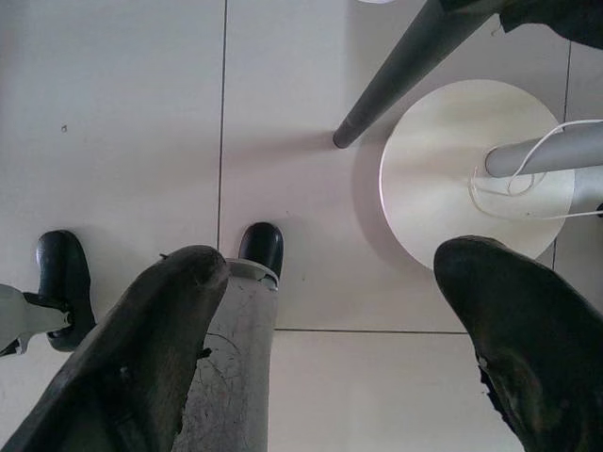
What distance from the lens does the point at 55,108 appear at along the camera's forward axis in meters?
0.606

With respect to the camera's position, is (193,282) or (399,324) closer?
(193,282)

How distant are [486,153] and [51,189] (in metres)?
0.705

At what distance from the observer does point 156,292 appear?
2.78 inches

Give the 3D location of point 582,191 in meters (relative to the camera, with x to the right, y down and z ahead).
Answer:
(0.476, -0.050, 0.644)

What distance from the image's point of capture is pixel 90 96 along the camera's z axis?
0.607 m

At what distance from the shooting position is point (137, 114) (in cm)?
61.3

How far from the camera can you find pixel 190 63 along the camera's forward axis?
614 millimetres

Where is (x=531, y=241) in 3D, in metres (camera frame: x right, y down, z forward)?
(0.371, 0.033, 0.612)

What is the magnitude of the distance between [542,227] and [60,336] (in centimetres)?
78.7

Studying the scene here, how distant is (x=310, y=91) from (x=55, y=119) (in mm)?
411

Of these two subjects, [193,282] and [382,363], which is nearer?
[193,282]

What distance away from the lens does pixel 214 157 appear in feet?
2.062

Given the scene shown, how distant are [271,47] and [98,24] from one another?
0.278 m

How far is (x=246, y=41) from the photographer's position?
24.37 inches

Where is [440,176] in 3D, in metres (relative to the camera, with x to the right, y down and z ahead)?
(0.218, -0.070, 0.600)

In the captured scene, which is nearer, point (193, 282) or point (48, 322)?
point (193, 282)

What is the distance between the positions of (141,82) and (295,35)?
0.260m

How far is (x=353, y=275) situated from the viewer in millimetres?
664

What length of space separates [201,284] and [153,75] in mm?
619

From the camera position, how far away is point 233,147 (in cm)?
62.7
